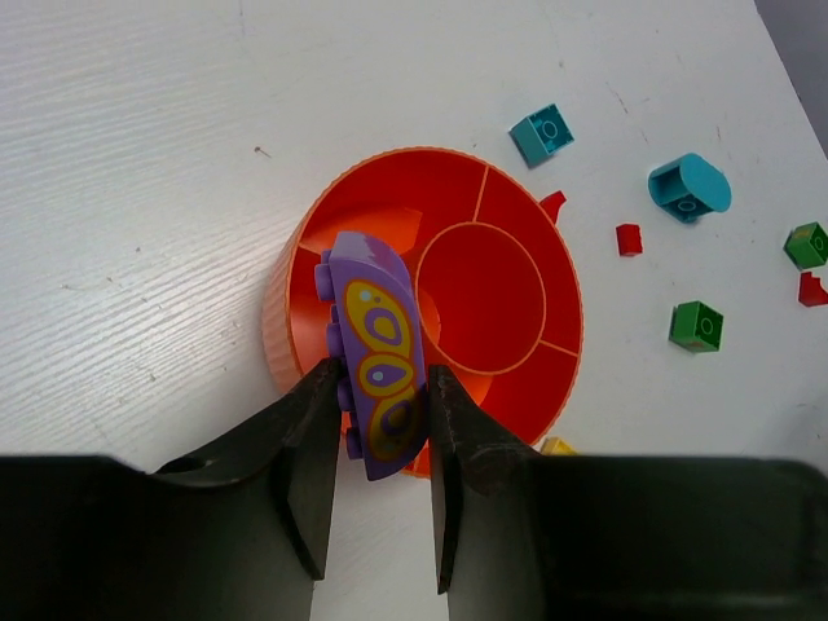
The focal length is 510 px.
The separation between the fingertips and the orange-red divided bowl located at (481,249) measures 95mm.
